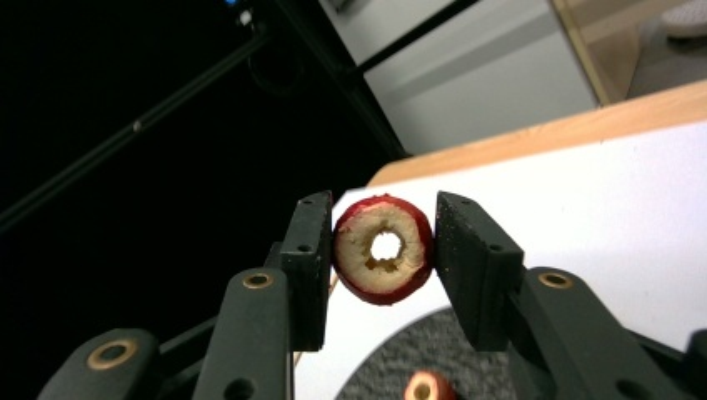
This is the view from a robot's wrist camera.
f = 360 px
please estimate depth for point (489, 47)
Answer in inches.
55.8in
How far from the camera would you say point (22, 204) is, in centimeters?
96.4cm
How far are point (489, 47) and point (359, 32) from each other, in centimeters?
56.9cm
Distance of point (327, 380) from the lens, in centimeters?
31.2cm
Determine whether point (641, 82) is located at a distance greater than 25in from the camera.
Yes
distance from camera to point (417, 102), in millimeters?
1754mm
